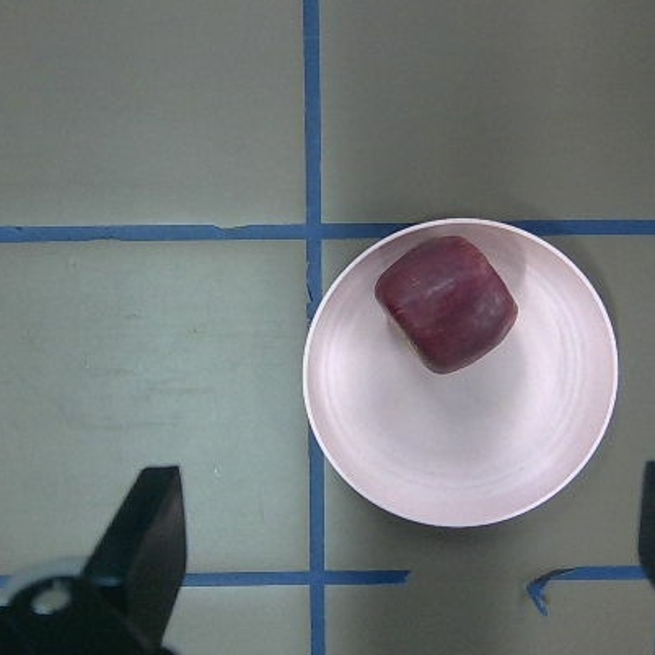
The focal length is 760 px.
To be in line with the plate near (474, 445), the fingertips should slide 0.06 m to the right.
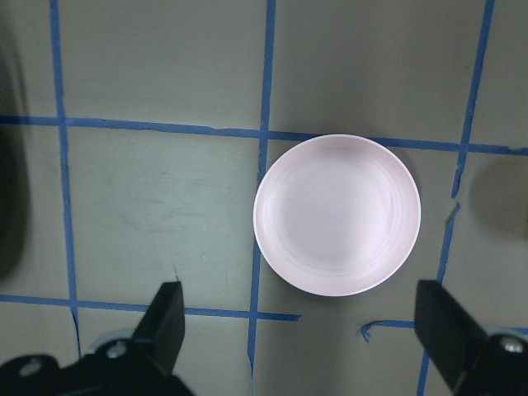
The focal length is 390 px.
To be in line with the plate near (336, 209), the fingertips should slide 0.06 m to the right.
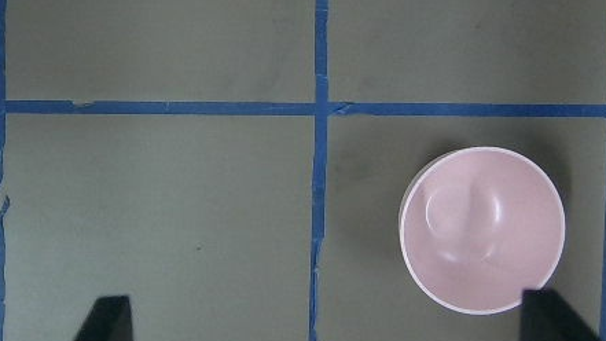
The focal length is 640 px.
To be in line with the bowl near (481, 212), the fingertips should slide 0.15 m to the right.
